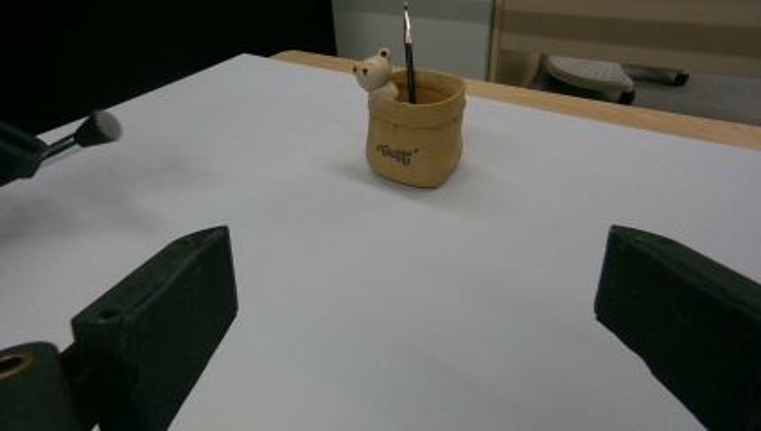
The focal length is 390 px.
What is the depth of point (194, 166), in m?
0.40
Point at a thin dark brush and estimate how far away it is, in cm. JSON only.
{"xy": [408, 51], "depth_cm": 33.1}
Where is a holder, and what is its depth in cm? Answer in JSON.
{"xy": [417, 130], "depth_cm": 29.5}
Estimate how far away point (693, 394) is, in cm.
7.0
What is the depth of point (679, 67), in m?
1.21
